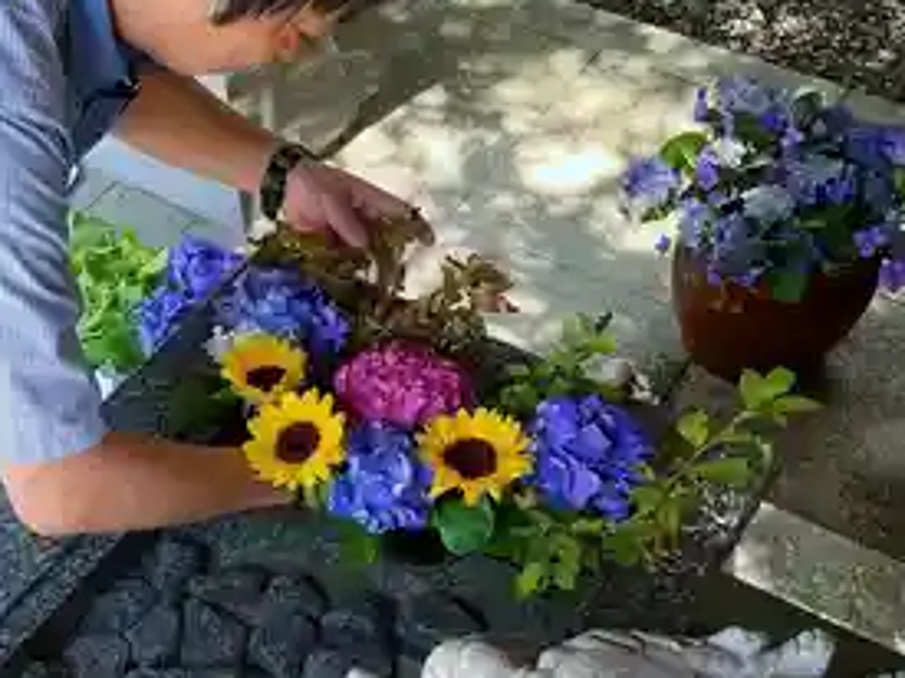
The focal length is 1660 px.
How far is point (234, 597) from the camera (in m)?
2.141
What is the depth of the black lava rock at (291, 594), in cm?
213.5
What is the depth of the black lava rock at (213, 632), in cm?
209.8
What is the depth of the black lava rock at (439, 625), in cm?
209.2
